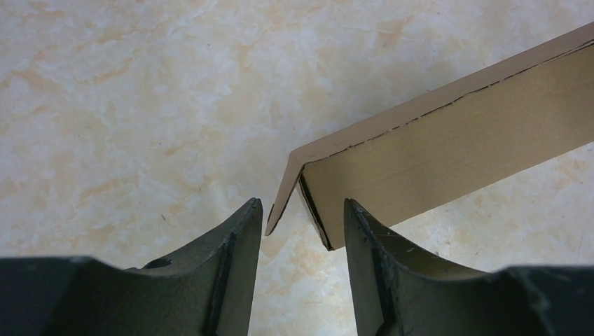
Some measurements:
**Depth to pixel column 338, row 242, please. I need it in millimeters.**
About 189 mm

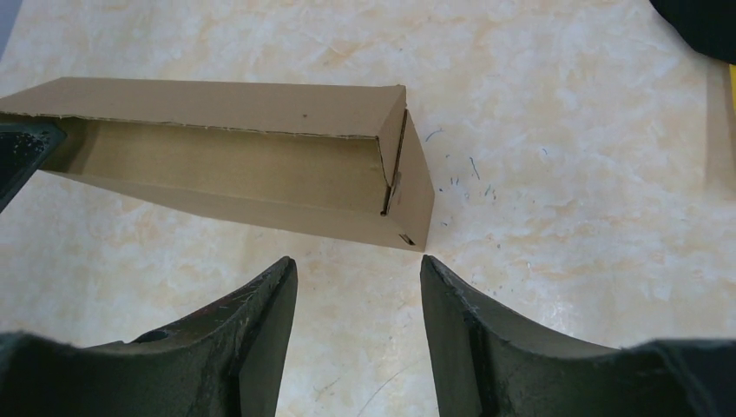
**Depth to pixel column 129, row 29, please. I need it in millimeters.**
About 523 mm

